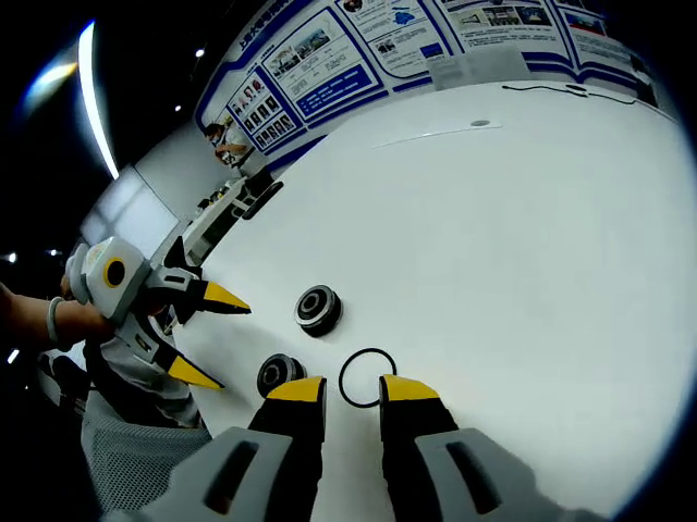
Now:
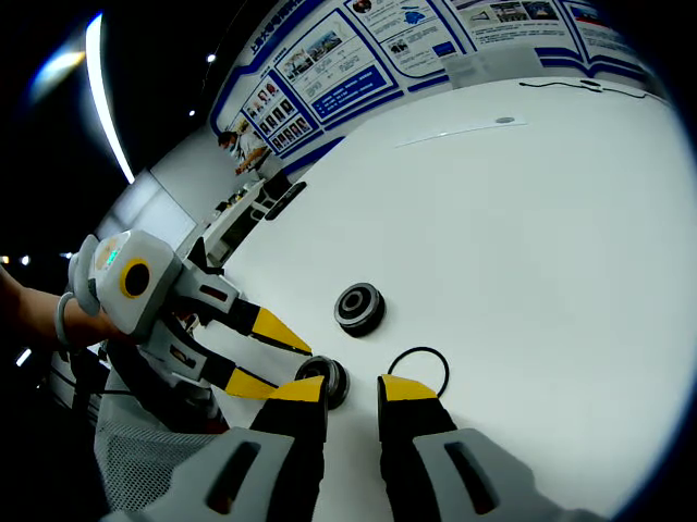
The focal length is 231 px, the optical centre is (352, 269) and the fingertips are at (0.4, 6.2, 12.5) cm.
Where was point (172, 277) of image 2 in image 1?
[143, 276]
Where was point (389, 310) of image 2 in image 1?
[345, 311]
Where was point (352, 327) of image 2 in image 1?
[309, 328]
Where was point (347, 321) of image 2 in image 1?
[305, 321]
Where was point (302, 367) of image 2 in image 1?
[264, 363]
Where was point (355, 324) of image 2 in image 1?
[311, 325]
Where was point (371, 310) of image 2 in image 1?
[327, 311]
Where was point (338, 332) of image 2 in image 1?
[297, 331]
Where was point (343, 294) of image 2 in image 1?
[303, 295]
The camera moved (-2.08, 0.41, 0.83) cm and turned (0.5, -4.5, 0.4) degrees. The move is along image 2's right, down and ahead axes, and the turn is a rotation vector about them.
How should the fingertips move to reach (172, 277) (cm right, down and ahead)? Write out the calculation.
Match in image 1: (143, 276)
Lens distortion: too large to triangulate
Depth by eye ≈ 14.1 cm
Right of the camera ≈ -14.2 cm
Down from the camera ≈ 0.7 cm
From the fingertips = (right, down, depth) − fingertips = (-14.2, 0.7, 14.1) − (0.4, 6.2, 12.5) = (-14.6, -5.5, 1.6) cm
Between the fingers? no
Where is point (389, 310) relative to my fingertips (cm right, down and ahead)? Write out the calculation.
Match in image 1: (345, 311)
Lens distortion: small
Without the rotation = (345, 311) rotated by (-0.5, 4.5, -0.4) degrees = (363, 313)
Disparity in x = 363 − 389 = -26 px
Pixels from centre = 363 − 352 = 11 px
Depth = (focal length × move right − pixels from centre × move ahead) / disparity = (231 × (-2.08) − 11 × 0.83) / (-26) = (-480.48 − 9.13) / (-26) = -489.61 / (-26) = 18.8 cm
Right of the camera = (x − centre x) × depth / focal length = (389 − 352) × 18.8 / 231 = 3.0 cm
Down from the camera = (y − centre y) × depth / focal length = (310 − 269) × 18.8 / 231 = 3.3 cm
From the fingertips = (right, down, depth) − fingertips = (3.0, 3.3, 18.8) − (0.4, 6.2, 12.5) = (2.6, -2.9, 6.3) cm
Between the fingers? no
